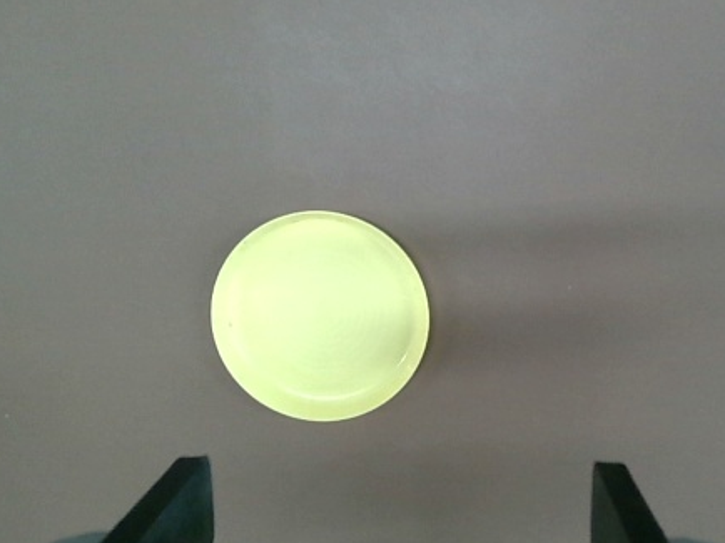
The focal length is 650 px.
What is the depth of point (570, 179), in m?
0.549
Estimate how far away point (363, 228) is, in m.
0.549
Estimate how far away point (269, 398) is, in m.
0.567
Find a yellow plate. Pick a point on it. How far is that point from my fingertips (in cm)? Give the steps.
Where the fingertips would meet: pixel (407, 475), depth ≈ 16.4 cm
Yellow plate: pixel (321, 316), depth ≈ 56.3 cm
Forward = object depth - fingertip depth = 56.3 - 16.4 = 39.9 cm
Right of the fingertips ≈ -10.1 cm
Down from the fingertips ≈ 0.7 cm
Distance = sqrt(forward^2 + right^2 + down^2) = sqrt(39.9^2 + (-10.1)^2 + 0.7^2) = 41.2 cm
